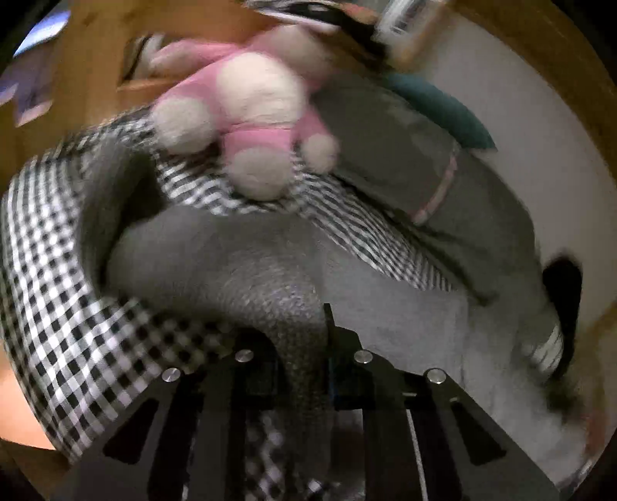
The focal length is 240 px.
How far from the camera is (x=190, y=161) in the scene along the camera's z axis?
0.225m

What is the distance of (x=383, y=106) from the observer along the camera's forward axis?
0.388 meters

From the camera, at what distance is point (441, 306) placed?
0.248 m

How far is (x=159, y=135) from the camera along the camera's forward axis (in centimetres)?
15.5

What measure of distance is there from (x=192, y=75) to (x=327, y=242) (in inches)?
10.20

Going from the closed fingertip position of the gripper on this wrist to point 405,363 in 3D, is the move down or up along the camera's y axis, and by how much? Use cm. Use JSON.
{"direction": "down", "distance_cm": 6.0}

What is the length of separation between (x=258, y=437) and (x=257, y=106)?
11.73 inches

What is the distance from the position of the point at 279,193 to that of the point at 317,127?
0.161 metres

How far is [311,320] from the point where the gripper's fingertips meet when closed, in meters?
0.029

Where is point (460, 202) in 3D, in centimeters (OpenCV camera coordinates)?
(27.2, -9.3, 34.7)

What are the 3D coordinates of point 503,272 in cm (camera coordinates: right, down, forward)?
(36.5, 3.2, 32.3)

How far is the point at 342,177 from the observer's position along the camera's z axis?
362mm

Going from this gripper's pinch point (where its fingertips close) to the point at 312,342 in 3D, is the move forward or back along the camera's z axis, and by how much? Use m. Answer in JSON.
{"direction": "back", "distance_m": 0.035}

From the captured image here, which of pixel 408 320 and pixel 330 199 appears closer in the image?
pixel 408 320

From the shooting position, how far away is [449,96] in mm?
510

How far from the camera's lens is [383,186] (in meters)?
0.350

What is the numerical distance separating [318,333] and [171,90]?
10.10 inches

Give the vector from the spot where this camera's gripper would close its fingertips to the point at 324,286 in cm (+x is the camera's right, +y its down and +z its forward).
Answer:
(1.6, -1.0, 5.8)

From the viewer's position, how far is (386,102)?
403 millimetres

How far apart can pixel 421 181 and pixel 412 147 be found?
0.074 meters

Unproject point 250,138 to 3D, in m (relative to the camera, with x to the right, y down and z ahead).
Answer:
(-0.058, -0.123, 0.225)

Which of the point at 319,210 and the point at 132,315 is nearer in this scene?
the point at 132,315

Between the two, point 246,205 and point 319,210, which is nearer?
point 246,205

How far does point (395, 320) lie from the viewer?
20.8cm

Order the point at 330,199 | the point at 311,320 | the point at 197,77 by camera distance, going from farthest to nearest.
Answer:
the point at 330,199 → the point at 197,77 → the point at 311,320

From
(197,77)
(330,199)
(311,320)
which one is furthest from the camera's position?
(330,199)

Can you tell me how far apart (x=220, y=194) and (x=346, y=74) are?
0.397 metres
